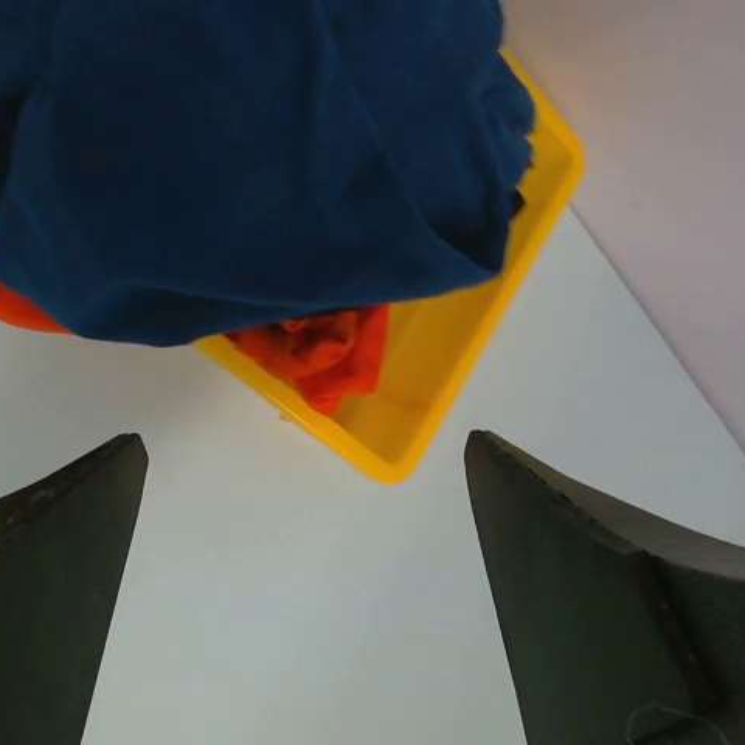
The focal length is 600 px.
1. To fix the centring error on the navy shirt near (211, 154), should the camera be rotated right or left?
left
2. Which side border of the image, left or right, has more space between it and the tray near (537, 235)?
left
